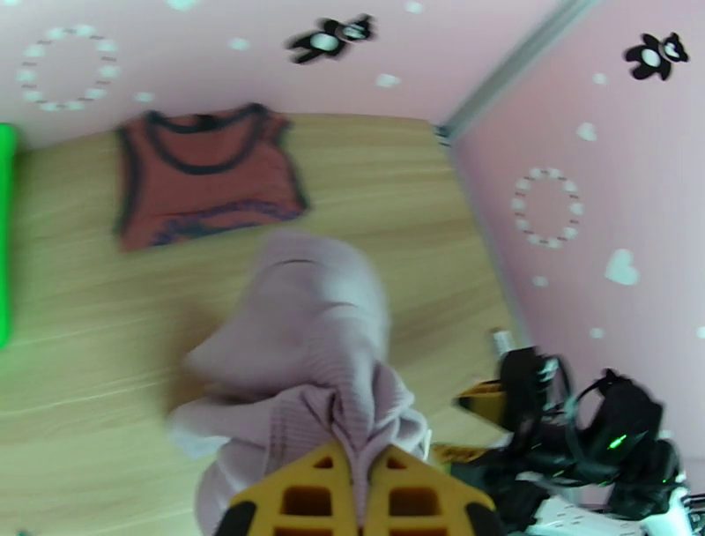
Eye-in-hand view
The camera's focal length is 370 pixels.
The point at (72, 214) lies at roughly 0.418 m from the camera.
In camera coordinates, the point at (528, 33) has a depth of 0.563 m.
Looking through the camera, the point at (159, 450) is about 0.381 m away.
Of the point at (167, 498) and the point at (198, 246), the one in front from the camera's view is the point at (167, 498).
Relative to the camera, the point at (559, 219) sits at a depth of 0.665 m.
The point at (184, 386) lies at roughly 0.426 m from the camera.
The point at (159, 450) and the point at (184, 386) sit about 0.096 m from each other.
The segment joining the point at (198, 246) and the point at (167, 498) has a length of 0.359 m.
